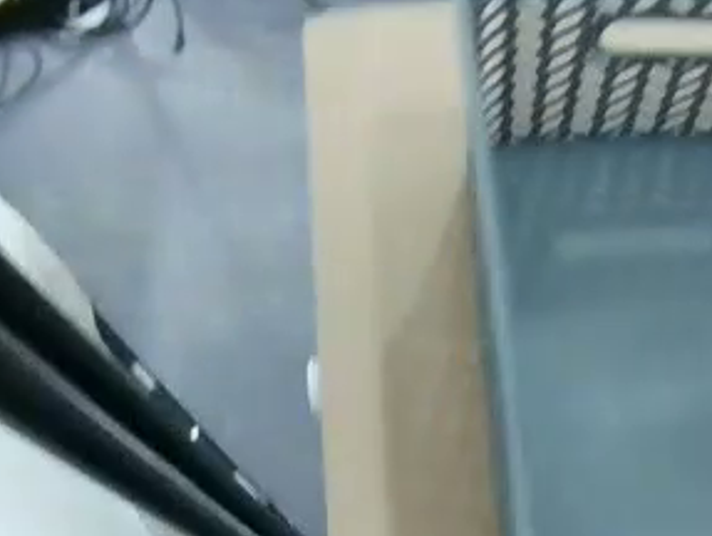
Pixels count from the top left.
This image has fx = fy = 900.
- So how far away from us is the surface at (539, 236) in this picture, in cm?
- 43.7 cm.
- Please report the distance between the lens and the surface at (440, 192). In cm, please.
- 45.4 cm.
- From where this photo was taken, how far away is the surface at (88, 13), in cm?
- 172.5 cm.
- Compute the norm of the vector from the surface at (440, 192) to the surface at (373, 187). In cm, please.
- 3.4 cm.
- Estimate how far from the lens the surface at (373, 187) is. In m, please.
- 0.458 m.
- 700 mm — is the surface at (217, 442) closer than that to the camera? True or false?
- False.
